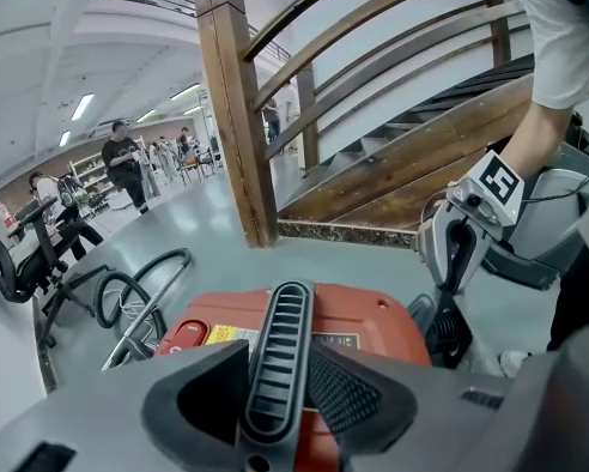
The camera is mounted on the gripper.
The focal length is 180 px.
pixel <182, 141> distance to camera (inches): 189.2
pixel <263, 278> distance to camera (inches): 31.5
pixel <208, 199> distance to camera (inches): 79.3
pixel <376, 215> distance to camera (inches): 34.2
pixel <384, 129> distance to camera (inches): 61.0
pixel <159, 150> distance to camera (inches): 188.9
